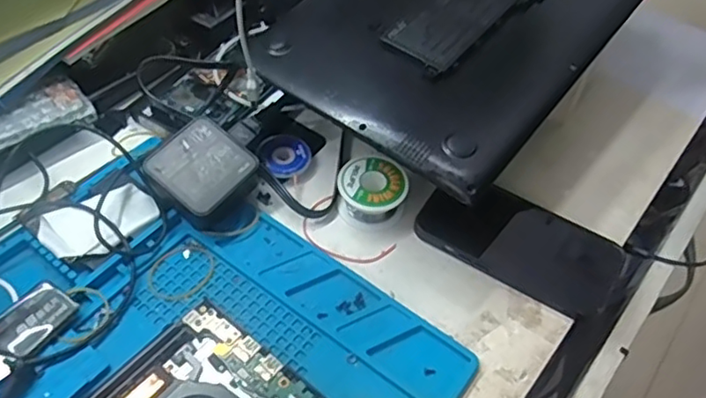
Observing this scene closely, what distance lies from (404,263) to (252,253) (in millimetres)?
114

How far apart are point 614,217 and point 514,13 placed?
183 millimetres

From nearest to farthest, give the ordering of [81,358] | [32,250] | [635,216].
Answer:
[81,358] → [32,250] → [635,216]

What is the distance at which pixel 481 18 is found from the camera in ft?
1.591

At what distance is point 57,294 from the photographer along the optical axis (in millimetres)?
405

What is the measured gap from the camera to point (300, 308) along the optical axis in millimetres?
424

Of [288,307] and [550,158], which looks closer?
[288,307]

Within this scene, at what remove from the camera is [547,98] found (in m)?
0.449

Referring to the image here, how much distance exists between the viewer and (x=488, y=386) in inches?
15.68

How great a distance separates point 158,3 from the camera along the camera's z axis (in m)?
0.547

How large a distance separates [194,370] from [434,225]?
20.1 cm

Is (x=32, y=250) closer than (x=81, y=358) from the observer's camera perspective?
No

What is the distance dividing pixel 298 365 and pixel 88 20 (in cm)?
33.0

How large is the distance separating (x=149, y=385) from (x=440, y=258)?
0.222 metres

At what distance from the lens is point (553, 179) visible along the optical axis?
1.706 ft

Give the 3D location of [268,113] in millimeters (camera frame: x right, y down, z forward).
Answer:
(-74, -75, 529)

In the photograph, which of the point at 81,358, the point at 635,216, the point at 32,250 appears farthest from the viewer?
the point at 635,216

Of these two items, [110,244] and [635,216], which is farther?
[635,216]

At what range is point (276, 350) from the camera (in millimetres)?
407

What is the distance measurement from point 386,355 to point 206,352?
11.8cm

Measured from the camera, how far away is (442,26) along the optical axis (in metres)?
0.477

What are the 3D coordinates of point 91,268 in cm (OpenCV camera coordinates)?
(-18.5, 4.9, 43.1)

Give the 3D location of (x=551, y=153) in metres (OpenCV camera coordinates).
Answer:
(0.176, -0.040, 0.539)
